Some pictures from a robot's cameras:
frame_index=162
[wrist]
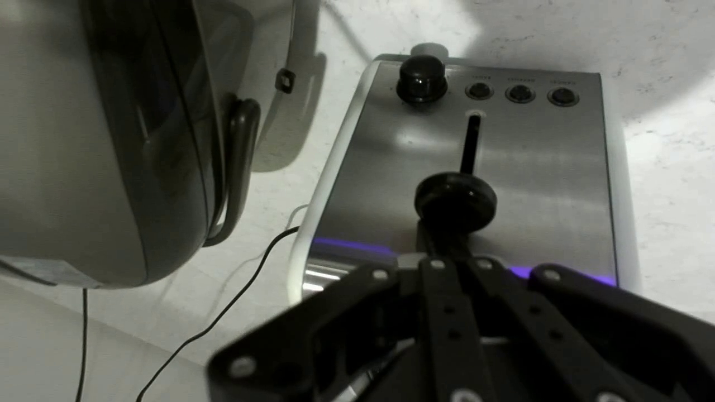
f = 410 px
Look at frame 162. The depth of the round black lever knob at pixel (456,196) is 6.3in.
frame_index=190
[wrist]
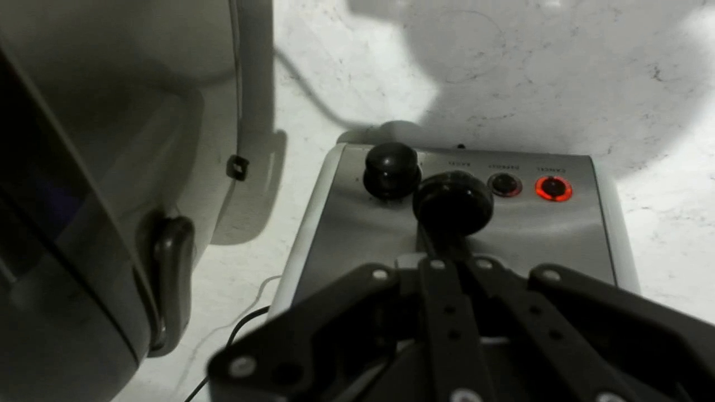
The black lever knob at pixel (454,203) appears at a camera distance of 6.5in.
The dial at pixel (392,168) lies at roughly 7.8in from the camera.
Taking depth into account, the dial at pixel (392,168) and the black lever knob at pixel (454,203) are 1.7in apart.
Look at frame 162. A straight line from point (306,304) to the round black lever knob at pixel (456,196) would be 3.2in long.
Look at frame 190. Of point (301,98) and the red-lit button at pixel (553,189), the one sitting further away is point (301,98).
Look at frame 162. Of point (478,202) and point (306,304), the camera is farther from point (478,202).
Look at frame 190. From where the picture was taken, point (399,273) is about 5.0in away.
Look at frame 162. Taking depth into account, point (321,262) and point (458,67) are 5.9in apart.
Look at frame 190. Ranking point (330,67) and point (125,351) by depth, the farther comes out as point (330,67).
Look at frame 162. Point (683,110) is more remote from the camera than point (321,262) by 2.9in.
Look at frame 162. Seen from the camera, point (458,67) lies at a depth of 10.0in.
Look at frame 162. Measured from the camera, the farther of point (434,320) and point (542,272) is point (542,272).
